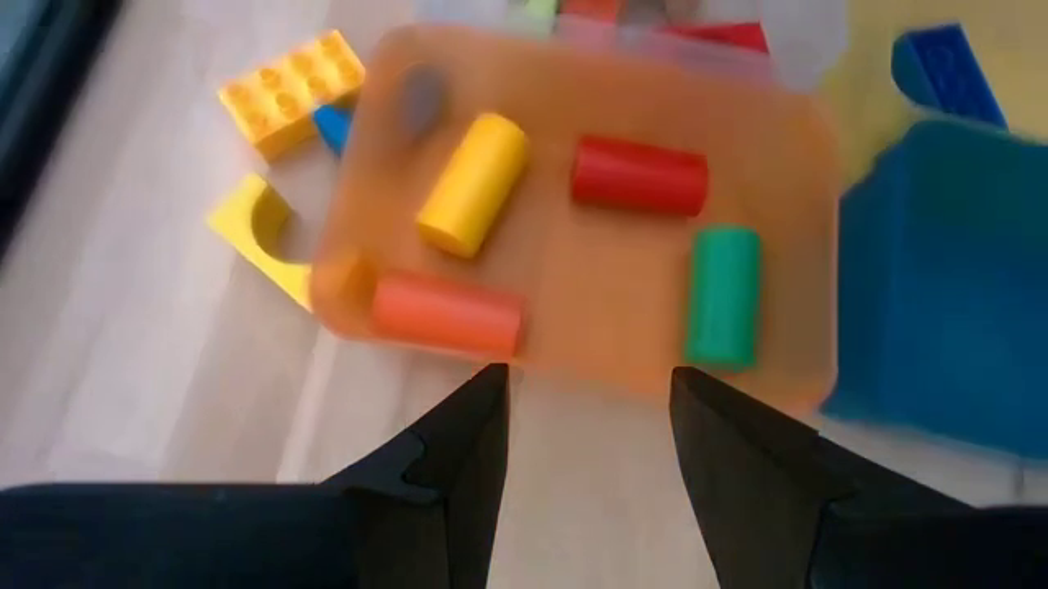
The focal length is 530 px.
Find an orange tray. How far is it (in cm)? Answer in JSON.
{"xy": [591, 262], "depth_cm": 25.6}
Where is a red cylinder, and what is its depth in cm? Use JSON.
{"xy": [627, 174], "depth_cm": 23.9}
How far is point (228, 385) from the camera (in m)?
0.233
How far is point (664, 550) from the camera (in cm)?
22.8
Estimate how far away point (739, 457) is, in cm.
7.5
